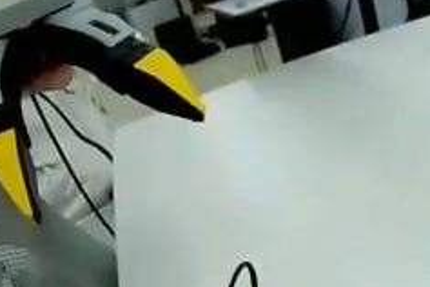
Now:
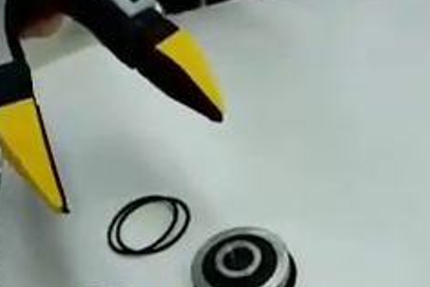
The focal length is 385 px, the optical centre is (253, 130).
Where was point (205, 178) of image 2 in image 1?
[352, 272]
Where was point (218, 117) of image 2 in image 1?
moved
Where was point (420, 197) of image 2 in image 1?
out of view
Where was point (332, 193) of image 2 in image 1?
out of view
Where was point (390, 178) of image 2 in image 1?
out of view
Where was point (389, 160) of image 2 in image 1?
out of view
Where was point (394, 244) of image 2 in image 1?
out of view
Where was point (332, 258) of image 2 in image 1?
out of view
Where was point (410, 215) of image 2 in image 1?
out of view
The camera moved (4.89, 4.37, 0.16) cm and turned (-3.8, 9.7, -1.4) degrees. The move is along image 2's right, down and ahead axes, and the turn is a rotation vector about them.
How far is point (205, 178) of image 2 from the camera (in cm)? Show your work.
Match in image 1: (352, 272)
Lens distortion: too large to triangulate
Depth ≈ 23.0 cm
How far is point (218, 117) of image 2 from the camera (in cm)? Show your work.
Match in image 1: it moved, so can't triangulate
Depth ≈ 18.5 cm
